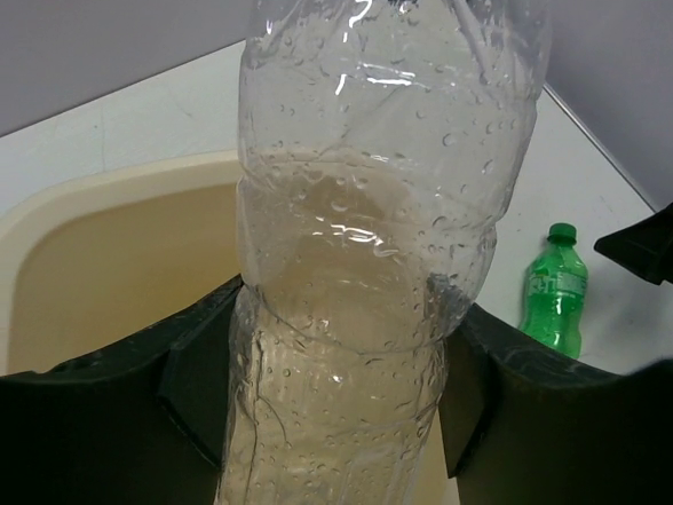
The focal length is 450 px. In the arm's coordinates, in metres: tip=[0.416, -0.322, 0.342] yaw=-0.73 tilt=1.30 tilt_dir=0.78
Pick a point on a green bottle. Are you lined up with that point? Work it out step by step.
Green bottle: at (557, 273)
Going straight down, the gripper lands at: (341, 285)
Gap right in the image: about 0.279 m
Gap up in the image: about 0.110 m
Image right, in the arm's axes = (cos(yaw), sin(yaw)) = (cos(-0.73), sin(-0.73)) = (0.745, -0.667)
Image up, in the arm's axes = (-sin(yaw), cos(yaw)) = (0.667, 0.745)
Move = gap right * image right + gap up * image up = 0.279 * (0.745, -0.667) + 0.110 * (0.667, 0.745) = (0.281, -0.104) m
Target = tip + move = (0.416, -0.322) + (0.281, -0.104) = (0.697, -0.426) m
Distance to move = sqrt(0.281^2 + (-0.104)^2) = 0.300 m
Lined up (within 0.02 m)? 0.300 >= 0.02, so no
